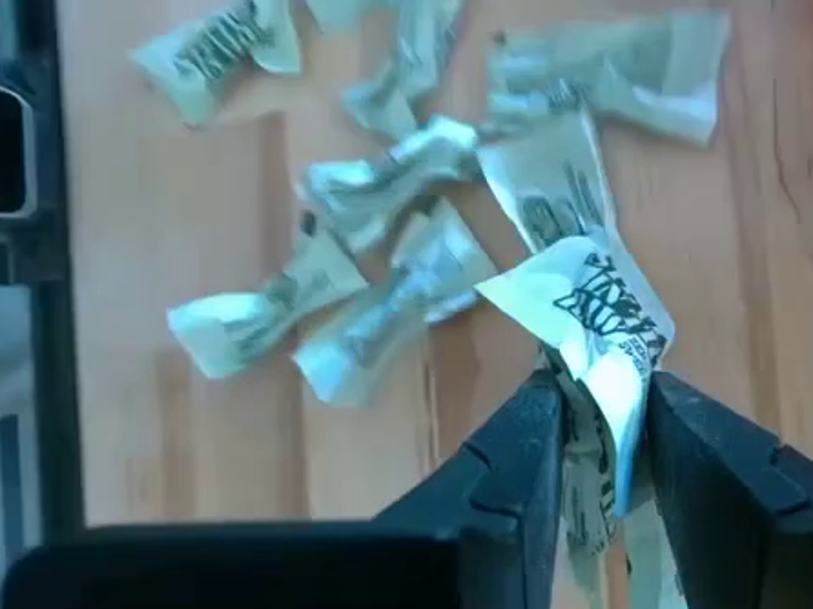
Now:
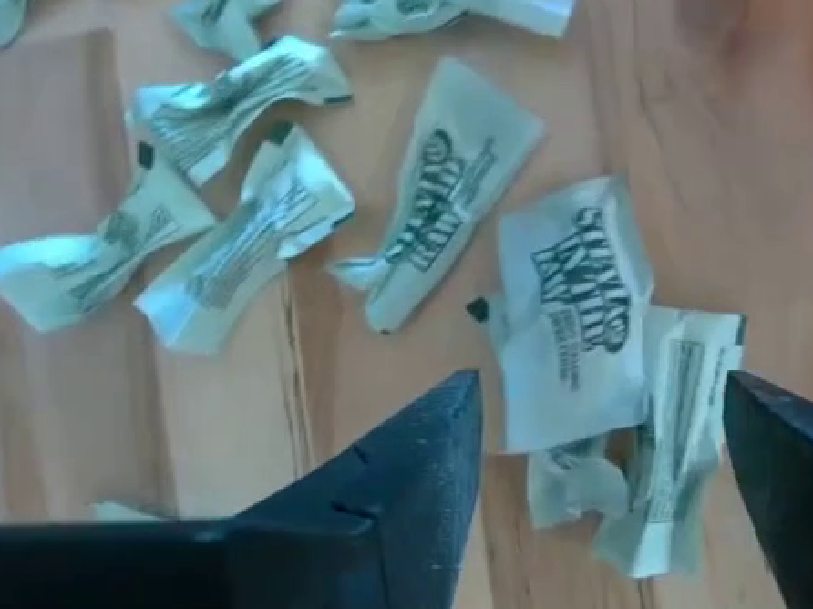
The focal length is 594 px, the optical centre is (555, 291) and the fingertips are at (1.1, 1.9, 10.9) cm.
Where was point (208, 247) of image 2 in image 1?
[360, 308]
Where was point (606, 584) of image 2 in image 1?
out of view
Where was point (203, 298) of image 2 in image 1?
[353, 356]
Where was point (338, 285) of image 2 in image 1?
[475, 351]
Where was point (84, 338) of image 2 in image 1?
[245, 386]
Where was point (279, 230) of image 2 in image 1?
[427, 296]
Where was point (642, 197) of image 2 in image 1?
[780, 276]
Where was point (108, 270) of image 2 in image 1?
[268, 326]
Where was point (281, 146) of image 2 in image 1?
[431, 219]
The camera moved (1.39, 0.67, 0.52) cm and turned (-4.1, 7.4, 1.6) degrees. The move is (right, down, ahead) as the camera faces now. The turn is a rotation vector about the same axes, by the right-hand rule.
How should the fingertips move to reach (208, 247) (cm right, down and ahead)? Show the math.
Same point in image 1: (360, 308)
Lens distortion: small
With the camera's turn undone = (360, 308) rotated by (4.1, -7.4, -1.6) degrees = (271, 272)
Shift in x = 271 - 208 = 63 px
Pixels from centre = 271 - 555 = -284 px
Depth = (focal length · move right - pixels from centre · move ahead) / shift = (594 · 1.39 - (-284) · 0.52) / 63 = (825.66 - (-147.68)) / 63 = 973.34 / 63 = 15.4 cm
Right of the camera = (x - centre x) · depth / focal length = (208 - 555) · 15.4 / 594 = -9.0 cm
Down from the camera = (y - centre y) · depth / focal length = (247 - 291) · 15.4 / 594 = -1.1 cm
Offset = (right, down, depth) - fingertips = (-9.0, -1.1, 15.4) - (1.1, 1.9, 10.9) = (-10.1, -3.0, 4.5) cm
Would closing now pinch that exact spot? no
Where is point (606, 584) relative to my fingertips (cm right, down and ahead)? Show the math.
Same point in image 1: out of view, so can't triangulate
Estimated depth ≈ 14.3 cm
Right of the camera = (x - centre x) · depth / focal length = (606 - 555) · 14.3 / 594 = 1.2 cm
Down from the camera = (y - centre y) · depth / focal length = (584 - 291) · 14.3 / 594 = 7.1 cm
Offset = (right, down, depth) - fingertips = (1.2, 7.1, 14.3) - (1.1, 1.9, 10.9) = (0.1, 5.2, 3.4) cm
Would closing now pinch that exact spot? no
